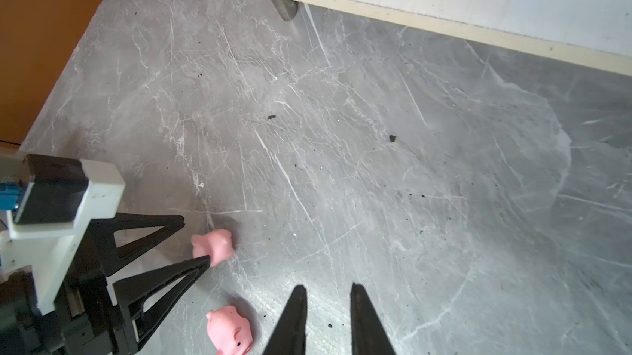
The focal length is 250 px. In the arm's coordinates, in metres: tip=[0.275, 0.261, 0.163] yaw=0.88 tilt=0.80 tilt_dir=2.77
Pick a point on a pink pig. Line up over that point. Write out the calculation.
Pink pig: at (227, 326)
Spot straight below the gripper: (374, 257)
Gap right in the image ≈ -0.134 m
Gap up in the image ≈ -0.056 m
Image right, in the arm's axes = (cos(yaw), sin(yaw)) = (cos(0.88), sin(0.88)) = (0.637, 0.771)
Image up, in the arm's axes = (-sin(yaw), cos(yaw)) = (-0.771, 0.637)
Move = gap right × image right + gap up × image up = -0.134 × (0.637, 0.771) + (-0.056) × (-0.771, 0.637) = (-0.042, -0.139) m
New position = tip + move = (0.275, 0.261) + (-0.042, -0.139) = (0.233, 0.122) m
Length of the move = √((-0.042)² + (-0.139)²) = 0.145 m
Lined up to begin with (within 0.02 m)? 0.145 ≥ 0.02, so no
